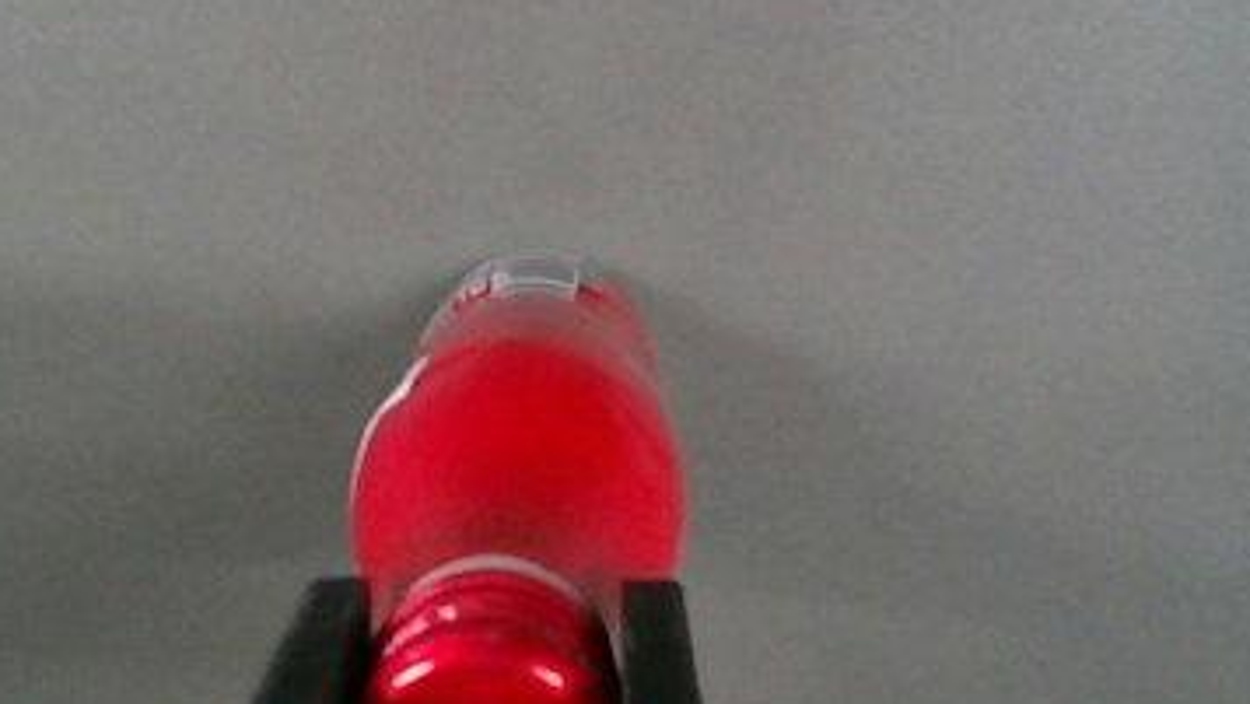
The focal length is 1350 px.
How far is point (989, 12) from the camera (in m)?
0.30
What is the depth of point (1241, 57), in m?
0.30
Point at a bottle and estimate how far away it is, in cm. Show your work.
Location: (519, 488)
Endpoints: (362, 567), (674, 567)
Apparent size = 674 - 362 = 312 px
Actual size ≈ 4.0 cm
Depth = focal length · actual size / apparent size = 1350 · 4.0 / 312 = 17.3 cm
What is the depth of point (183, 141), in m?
0.29
